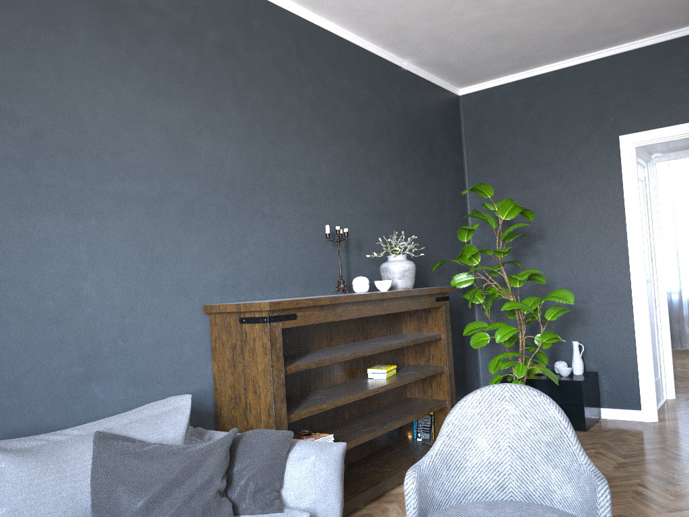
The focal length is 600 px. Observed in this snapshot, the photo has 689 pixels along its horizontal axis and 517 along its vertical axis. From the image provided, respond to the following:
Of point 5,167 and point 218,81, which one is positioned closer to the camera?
point 5,167

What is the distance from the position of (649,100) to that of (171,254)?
12.8 feet

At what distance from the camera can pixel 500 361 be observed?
4.48m

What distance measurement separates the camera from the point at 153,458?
6.69 ft

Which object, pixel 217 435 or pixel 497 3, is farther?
pixel 497 3

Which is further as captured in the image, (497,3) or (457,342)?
(457,342)

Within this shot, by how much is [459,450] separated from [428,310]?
84.9 inches

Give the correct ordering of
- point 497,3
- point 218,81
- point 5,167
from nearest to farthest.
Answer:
point 5,167 < point 218,81 < point 497,3

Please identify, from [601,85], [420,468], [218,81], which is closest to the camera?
[420,468]

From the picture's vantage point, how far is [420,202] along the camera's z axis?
4888 millimetres

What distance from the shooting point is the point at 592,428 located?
4.60 metres

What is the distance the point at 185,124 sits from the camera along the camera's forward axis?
2.99 m

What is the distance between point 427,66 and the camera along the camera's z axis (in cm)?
496

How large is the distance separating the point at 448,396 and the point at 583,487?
2223 millimetres

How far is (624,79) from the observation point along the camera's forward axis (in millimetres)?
4792

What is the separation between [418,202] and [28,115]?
10.2ft

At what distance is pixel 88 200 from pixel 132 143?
14.3 inches

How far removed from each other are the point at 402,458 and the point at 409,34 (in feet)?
9.67

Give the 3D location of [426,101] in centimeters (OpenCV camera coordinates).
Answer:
(71, -142, 510)

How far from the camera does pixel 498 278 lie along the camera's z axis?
5442mm

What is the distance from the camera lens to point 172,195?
2.89 meters

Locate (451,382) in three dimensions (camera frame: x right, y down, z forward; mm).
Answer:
(752, 798, 4179)

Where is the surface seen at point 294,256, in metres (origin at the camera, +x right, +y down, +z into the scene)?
(-0.30, -0.07, 3.58)
